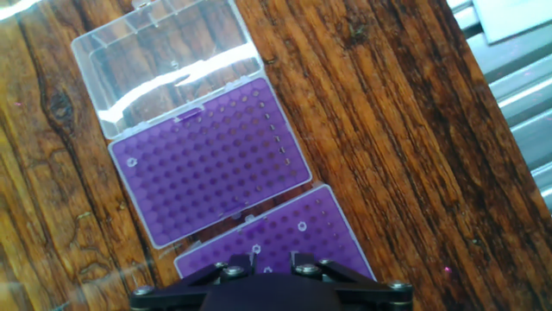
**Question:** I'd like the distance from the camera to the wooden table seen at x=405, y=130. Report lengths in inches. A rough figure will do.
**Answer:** From the viewpoint of this photo, the wooden table seen at x=405, y=130 is 13 in away.

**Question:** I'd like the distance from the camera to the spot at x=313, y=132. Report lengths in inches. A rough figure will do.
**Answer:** From the viewpoint of this photo, the spot at x=313, y=132 is 13 in away.

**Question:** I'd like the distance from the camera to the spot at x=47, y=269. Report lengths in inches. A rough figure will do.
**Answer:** From the viewpoint of this photo, the spot at x=47, y=269 is 13 in away.

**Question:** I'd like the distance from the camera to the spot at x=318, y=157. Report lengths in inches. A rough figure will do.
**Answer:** From the viewpoint of this photo, the spot at x=318, y=157 is 13 in away.

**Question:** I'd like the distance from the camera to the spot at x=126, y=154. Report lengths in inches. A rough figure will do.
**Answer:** From the viewpoint of this photo, the spot at x=126, y=154 is 11 in away.

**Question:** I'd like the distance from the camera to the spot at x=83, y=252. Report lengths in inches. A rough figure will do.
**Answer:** From the viewpoint of this photo, the spot at x=83, y=252 is 13 in away.

